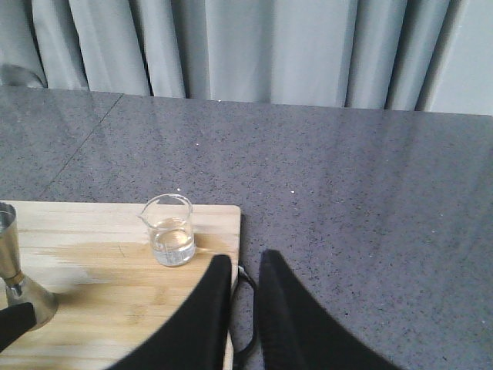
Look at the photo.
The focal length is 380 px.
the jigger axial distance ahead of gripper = 17 cm
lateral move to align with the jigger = left: 19 cm
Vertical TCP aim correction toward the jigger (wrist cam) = down
